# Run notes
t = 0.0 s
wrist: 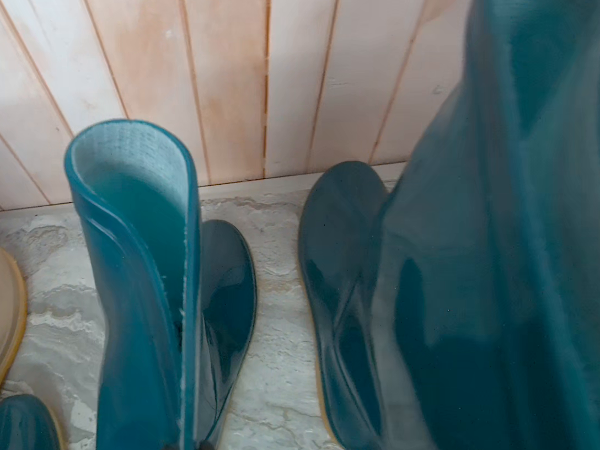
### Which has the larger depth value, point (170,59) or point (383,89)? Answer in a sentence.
Of point (170,59) and point (383,89), the one with the larger depth is point (383,89).

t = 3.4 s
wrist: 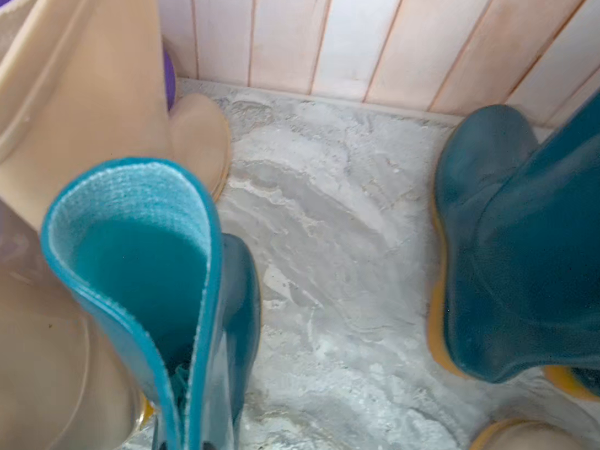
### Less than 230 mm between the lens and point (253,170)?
No.

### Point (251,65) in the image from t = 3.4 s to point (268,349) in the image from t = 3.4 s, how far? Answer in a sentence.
distance from point (251,65) in the image from t = 3.4 s to point (268,349) in the image from t = 3.4 s is roughly 325 mm

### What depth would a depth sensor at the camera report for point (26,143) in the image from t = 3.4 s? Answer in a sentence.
The depth of point (26,143) in the image from t = 3.4 s is 113 mm.

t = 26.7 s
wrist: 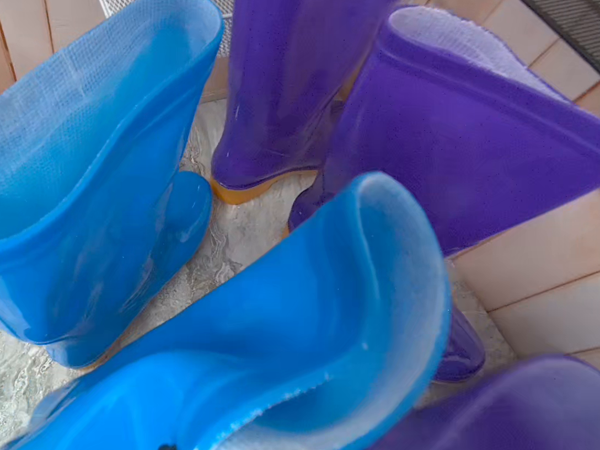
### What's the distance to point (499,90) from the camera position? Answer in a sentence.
The image puts point (499,90) at a depth of 248 mm.

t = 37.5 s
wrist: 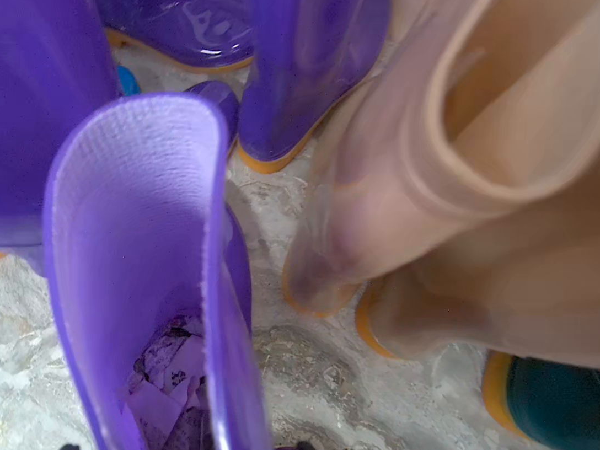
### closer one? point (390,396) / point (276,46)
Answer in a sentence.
When point (390,396) and point (276,46) are compared by distance to the camera, the closer is point (276,46).

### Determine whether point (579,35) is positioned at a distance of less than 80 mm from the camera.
No.

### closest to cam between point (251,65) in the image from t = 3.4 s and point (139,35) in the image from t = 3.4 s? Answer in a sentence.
Comparing how far point (251,65) in the image from t = 3.4 s and point (139,35) in the image from t = 3.4 s are from the camera, the nearer is point (139,35) in the image from t = 3.4 s.

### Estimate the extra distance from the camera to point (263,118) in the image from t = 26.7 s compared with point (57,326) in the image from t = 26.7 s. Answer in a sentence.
Taking point (57,326) in the image from t = 26.7 s as the reference, point (263,118) in the image from t = 26.7 s is farther away by 185 mm.

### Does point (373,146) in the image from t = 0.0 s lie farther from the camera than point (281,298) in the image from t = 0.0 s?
Yes.

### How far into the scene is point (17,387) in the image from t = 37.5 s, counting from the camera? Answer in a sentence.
The range from the camera to point (17,387) in the image from t = 37.5 s is 270 mm.

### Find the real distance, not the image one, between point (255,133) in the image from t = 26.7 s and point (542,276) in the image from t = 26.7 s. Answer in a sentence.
The real-world distance between point (255,133) in the image from t = 26.7 s and point (542,276) in the image from t = 26.7 s is approximately 374 mm.

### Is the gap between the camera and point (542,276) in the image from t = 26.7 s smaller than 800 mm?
Yes.

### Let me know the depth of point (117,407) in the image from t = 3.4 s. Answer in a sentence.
The camera is separated from point (117,407) in the image from t = 3.4 s by 212 mm.

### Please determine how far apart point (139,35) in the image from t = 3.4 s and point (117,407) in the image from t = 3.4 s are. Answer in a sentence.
The distance of point (139,35) in the image from t = 3.4 s from point (117,407) in the image from t = 3.4 s is about 205 mm.

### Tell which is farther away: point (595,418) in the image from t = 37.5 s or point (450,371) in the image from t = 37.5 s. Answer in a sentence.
Between point (595,418) in the image from t = 37.5 s and point (450,371) in the image from t = 37.5 s, the more distant from the lens is point (450,371) in the image from t = 37.5 s.

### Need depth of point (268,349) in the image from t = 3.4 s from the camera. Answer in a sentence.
From where the picture was taken, point (268,349) in the image from t = 3.4 s is about 334 mm away.

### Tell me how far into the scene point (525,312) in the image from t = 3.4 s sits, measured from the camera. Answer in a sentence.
From the lens, point (525,312) in the image from t = 3.4 s is about 281 mm away.

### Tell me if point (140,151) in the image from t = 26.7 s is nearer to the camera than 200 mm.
Yes.

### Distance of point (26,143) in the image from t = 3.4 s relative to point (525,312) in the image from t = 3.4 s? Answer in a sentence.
The straight-line distance between point (525,312) in the image from t = 3.4 s and point (26,143) in the image from t = 3.4 s is 296 mm.

